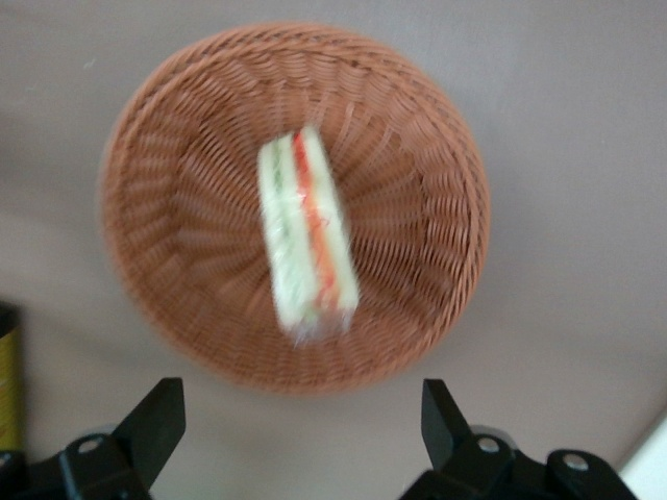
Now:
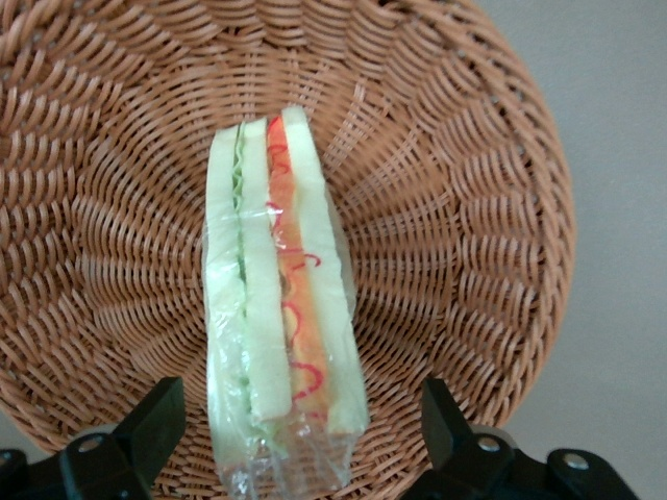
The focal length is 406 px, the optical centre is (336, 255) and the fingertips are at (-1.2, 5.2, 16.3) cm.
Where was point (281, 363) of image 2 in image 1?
[311, 276]
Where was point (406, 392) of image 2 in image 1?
[398, 306]
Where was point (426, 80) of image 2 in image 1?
[389, 104]
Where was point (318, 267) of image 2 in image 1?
[328, 225]
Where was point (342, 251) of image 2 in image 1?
[342, 216]
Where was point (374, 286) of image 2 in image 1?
[370, 236]
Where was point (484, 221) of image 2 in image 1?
[436, 188]
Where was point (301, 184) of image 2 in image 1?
[316, 178]
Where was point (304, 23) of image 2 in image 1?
[310, 74]
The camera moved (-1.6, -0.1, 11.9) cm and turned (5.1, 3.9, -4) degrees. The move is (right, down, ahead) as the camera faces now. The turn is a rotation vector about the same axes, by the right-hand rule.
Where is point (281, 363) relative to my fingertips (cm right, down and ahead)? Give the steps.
In image 1: (311, 276)
Lens distortion: small
With the camera's turn undone = (311, 276) rotated by (-5.1, -3.9, 4) degrees = (280, 310)
Parallax in y = 310 - 363 = -53 px
Pixels from centre = 310 - 255 = 55 px
Depth = (focal length * move down - pixels from centre * move ahead) / parallax = (406 * (-0.1) - 55 * 11.9) / (-53) = (-40.6 - 654.5) / (-53) = -695.1 / (-53) = 13.1 cm
Right of the camera = (x - centre x) * depth / focal length = (281 - 336) * 13.1 / 406 = -1.8 cm
Down from the camera = (y - centre y) * depth / focal length = (363 - 255) * 13.1 / 406 = 3.5 cm
From the fingertips = (right, down, depth) - fingertips = (-1.8, 3.5, 13.1) - (-1.2, 5.2, 16.3) = (-0.6, -1.7, -3.2) cm
Is that point where the fingertips would close? no
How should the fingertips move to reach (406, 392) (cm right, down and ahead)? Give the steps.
In image 1: (398, 306)
Lens distortion: small
With the camera's turn undone = (398, 306) rotated by (-5.1, -3.9, 4) degrees = (366, 346)
Parallax in y = 346 - 392 = -46 px
Pixels from centre = 346 - 255 = 91 px
Depth = (focal length * move down - pixels from centre * move ahead) / parallax = (406 * (-0.1) - 91 * 11.9) / (-46) = (-40.6 - 1082.9) / (-46) = -1123.5 / (-46) = 24.4 cm
Right of the camera = (x - centre x) * depth / focal length = (406 - 336) * 24.4 / 406 = 4.2 cm
Down from the camera = (y - centre y) * depth / focal length = (392 - 255) * 24.4 / 406 = 8.2 cm
From the fingertips = (right, down, depth) - fingertips = (4.2, 8.2, 24.4) - (-1.2, 5.2, 16.3) = (5.4, 3.0, 8.1) cm
Is that point where the fingertips would close? no
